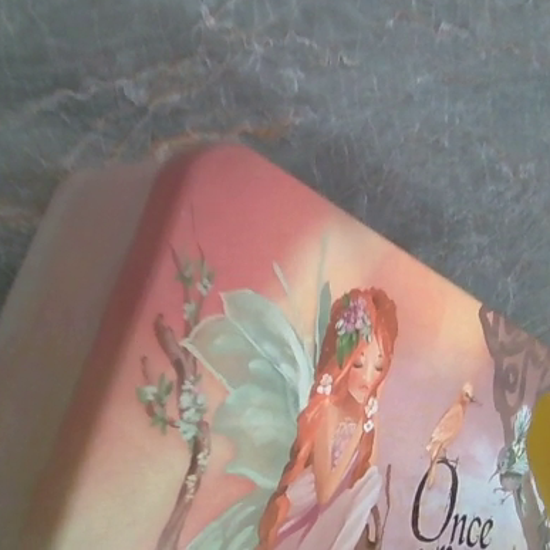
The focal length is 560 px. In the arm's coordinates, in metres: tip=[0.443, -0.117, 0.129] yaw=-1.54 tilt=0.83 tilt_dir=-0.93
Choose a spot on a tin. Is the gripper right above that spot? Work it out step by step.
Tin: pixel (263, 351)
Where the gripper would land: (156, 378)
Offset right in the picture ≈ 0.030 m
Offset up in the picture ≈ 0.001 m
Picture right, in the arm's axes = (cos(yaw), sin(yaw)) = (cos(-1.54), sin(-1.54)) = (0.031, -1.000)
Picture up, in the arm's axes = (-sin(yaw), cos(yaw)) = (1.000, 0.031)
Move = offset right × picture right + offset up × picture up = 0.030 × (0.031, -1.000) + 0.001 × (1.000, 0.031) = (0.002, -0.030) m
Goal = tip + move = (0.443, -0.117) + (0.002, -0.030) = (0.445, -0.147) m
Distance to move = √(0.002² + (-0.030)²) = 0.030 m
Lined up (within 0.02 m)? 0.030 ≥ 0.02, so no
